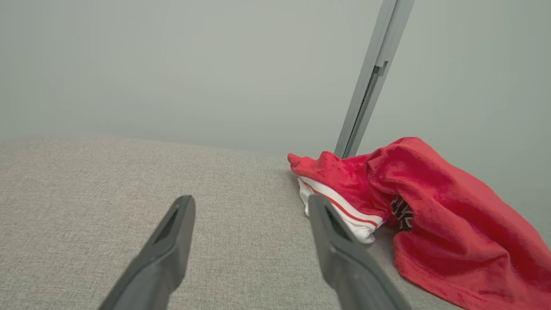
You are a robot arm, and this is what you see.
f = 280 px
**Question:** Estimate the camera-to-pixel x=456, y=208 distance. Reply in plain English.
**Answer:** The depth is 0.237 metres.

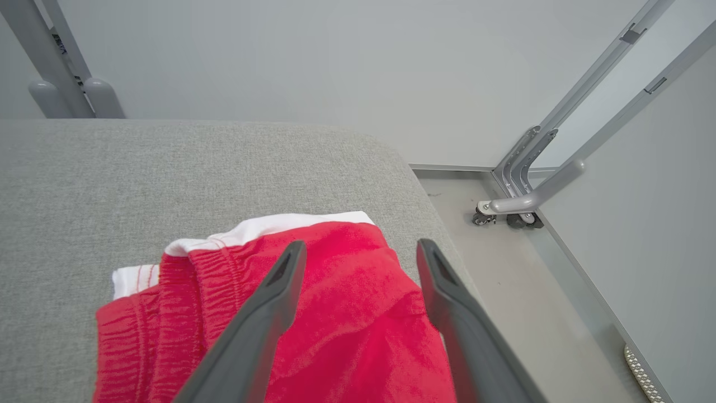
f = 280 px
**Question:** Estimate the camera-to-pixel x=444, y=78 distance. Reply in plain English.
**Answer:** The depth is 0.565 metres.

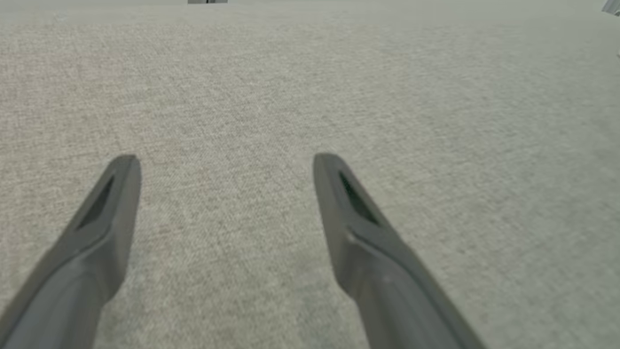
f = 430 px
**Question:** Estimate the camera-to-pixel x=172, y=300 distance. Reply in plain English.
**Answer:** The depth is 0.110 metres.

